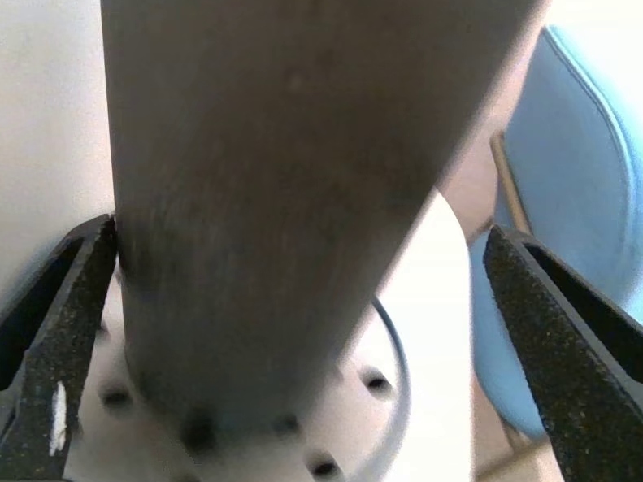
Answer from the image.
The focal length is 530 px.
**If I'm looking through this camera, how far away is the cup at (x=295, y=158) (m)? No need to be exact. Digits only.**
0.08

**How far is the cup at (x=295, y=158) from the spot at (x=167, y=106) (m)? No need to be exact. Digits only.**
0.02

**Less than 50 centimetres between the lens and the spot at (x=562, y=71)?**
Nope

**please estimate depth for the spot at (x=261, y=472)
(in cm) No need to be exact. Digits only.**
12

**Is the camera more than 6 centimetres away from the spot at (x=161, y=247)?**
Yep

